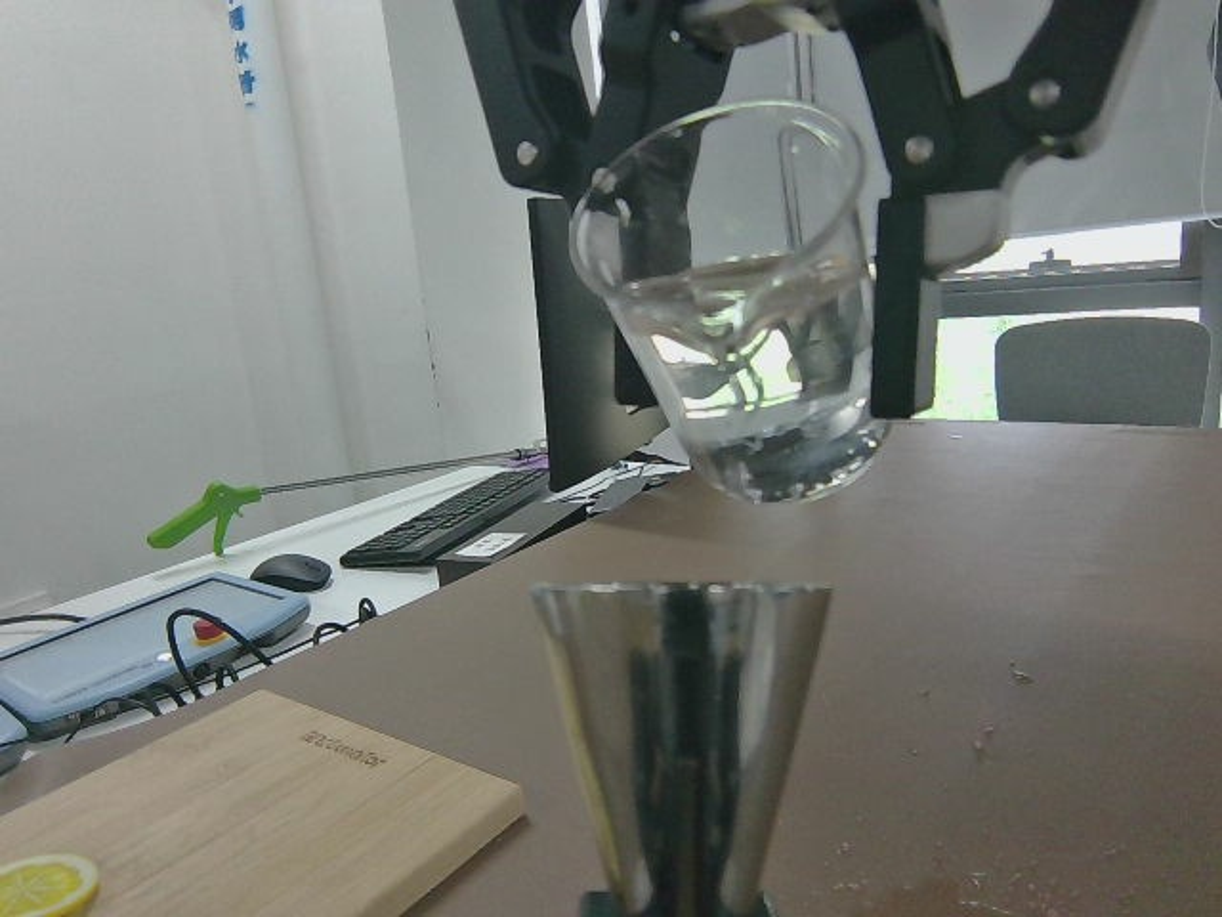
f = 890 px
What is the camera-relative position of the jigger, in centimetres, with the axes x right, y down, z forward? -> (0.9, 2.8, 11.6)
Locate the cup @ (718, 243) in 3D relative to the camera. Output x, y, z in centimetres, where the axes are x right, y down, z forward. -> (2.6, -5.3, 21.6)
